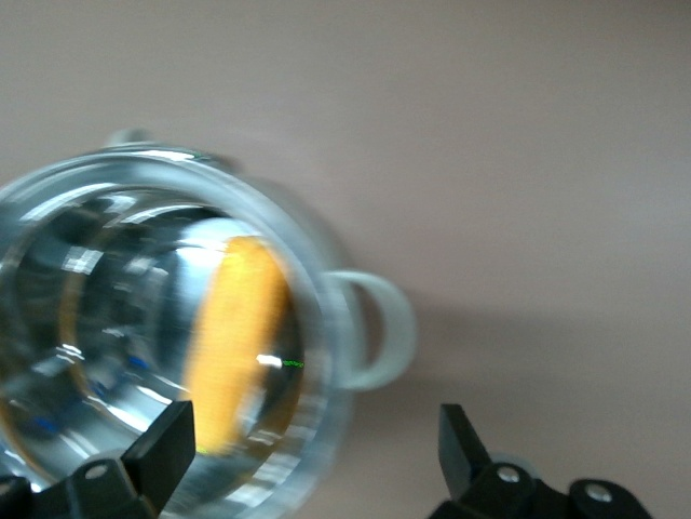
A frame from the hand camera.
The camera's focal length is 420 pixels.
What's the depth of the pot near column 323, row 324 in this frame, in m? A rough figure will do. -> ~0.23 metres.
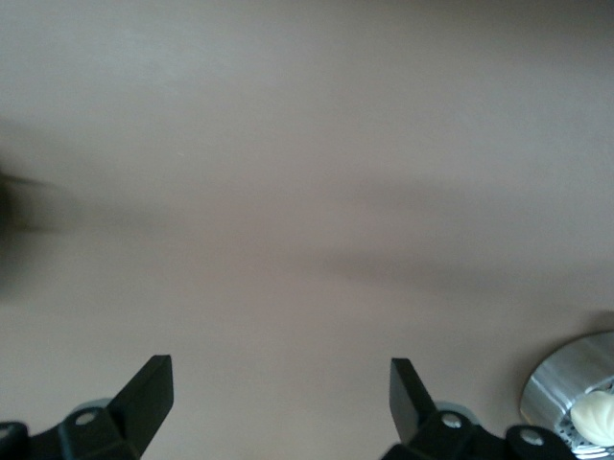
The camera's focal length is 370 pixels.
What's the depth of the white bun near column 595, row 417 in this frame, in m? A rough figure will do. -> ~0.54 metres.
